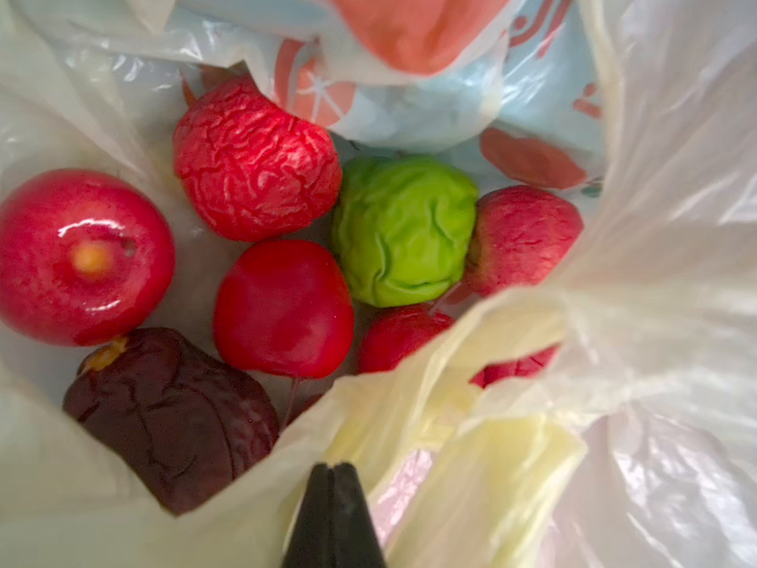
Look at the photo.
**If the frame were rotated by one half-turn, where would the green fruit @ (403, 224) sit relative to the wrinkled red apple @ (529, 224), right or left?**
Right.

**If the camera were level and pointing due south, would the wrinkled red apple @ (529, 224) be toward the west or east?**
West.

